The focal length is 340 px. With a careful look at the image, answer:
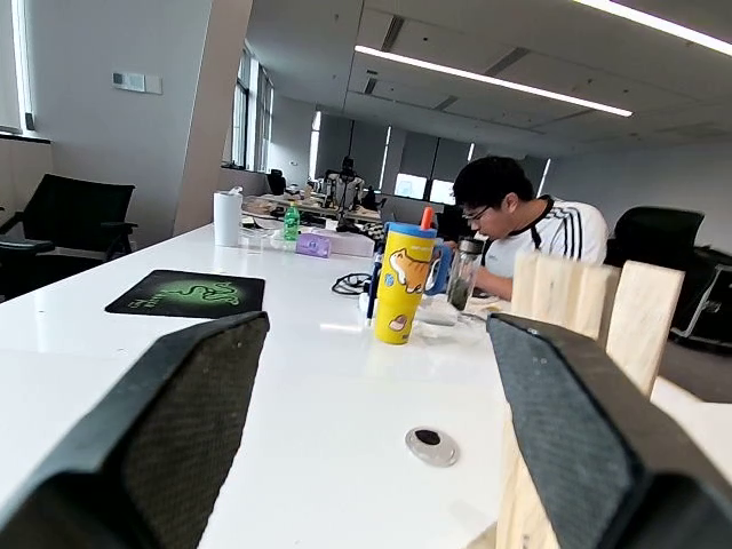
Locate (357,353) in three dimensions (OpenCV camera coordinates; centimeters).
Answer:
(-2.5, 8.8, 54.8)

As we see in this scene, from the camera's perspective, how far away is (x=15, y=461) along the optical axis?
268 millimetres

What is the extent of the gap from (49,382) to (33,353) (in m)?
0.075

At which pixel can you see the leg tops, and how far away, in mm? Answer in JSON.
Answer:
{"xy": [583, 309], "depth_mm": 130}

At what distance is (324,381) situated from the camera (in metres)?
0.455

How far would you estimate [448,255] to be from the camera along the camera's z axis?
634mm

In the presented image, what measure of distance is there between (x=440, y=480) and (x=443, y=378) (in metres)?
0.206

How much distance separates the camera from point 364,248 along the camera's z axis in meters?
1.332

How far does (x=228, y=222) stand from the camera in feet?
3.573

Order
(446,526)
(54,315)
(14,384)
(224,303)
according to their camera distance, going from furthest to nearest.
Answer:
1. (224,303)
2. (54,315)
3. (14,384)
4. (446,526)

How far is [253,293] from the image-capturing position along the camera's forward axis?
733 mm

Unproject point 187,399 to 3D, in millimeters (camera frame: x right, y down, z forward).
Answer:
(-33, 18, 62)

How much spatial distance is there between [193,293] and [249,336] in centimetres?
67.8

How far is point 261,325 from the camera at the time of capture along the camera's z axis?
9.5cm

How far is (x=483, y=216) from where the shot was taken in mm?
1105

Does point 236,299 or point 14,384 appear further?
point 236,299

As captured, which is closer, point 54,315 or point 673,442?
point 673,442

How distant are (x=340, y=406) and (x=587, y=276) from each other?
33.2 centimetres
